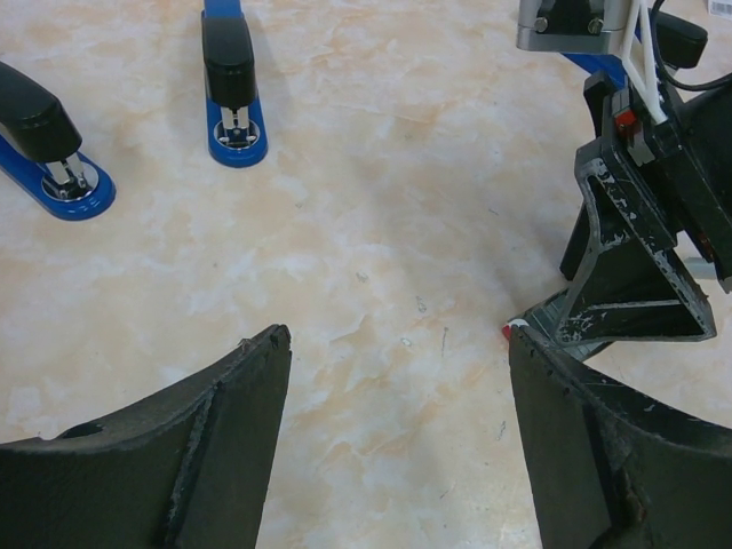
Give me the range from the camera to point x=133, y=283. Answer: 0.273 m.
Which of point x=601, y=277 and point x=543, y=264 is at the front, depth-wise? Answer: Point x=601, y=277.
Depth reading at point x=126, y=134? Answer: 0.323 m.
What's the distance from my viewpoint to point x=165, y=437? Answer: 0.072 m.
